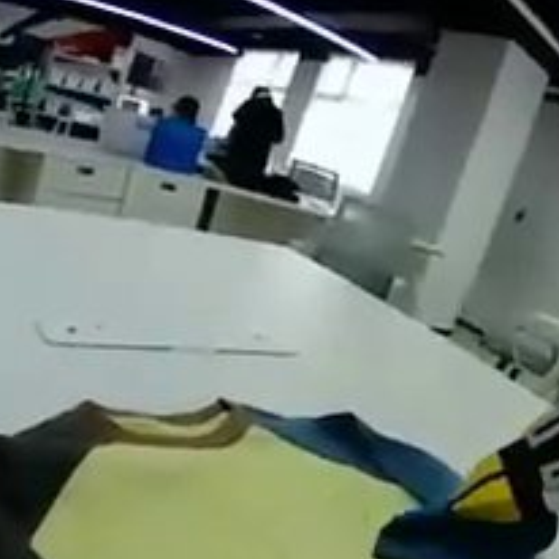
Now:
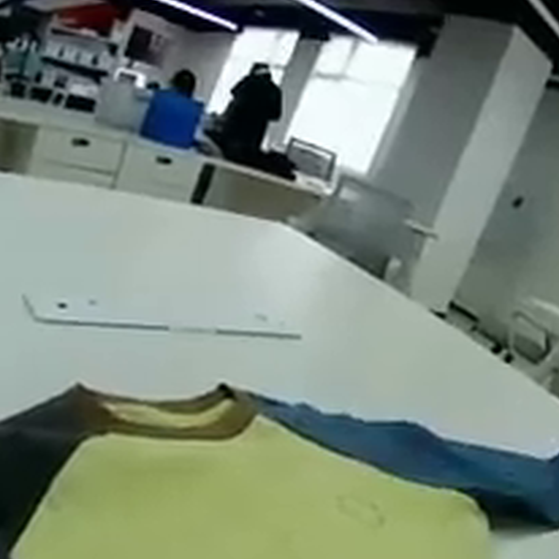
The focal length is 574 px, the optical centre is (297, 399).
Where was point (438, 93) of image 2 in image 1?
[437, 110]
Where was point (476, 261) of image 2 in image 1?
[481, 277]
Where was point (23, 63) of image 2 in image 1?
[27, 92]
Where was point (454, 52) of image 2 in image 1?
[451, 69]
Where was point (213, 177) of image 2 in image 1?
[217, 202]
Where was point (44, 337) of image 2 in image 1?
[54, 358]
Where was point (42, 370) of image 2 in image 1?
[52, 387]
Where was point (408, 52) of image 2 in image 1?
[406, 71]
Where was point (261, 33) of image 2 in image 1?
[261, 56]
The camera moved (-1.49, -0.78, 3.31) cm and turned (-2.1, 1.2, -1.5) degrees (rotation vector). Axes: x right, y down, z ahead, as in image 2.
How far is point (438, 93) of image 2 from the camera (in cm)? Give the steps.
In image 1: (437, 110)
Lens distortion: too large to triangulate
Estimated depth ≈ 400.3 cm
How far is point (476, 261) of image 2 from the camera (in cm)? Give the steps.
In image 1: (481, 277)
Lens distortion: too large to triangulate
Estimated depth ≈ 498.0 cm
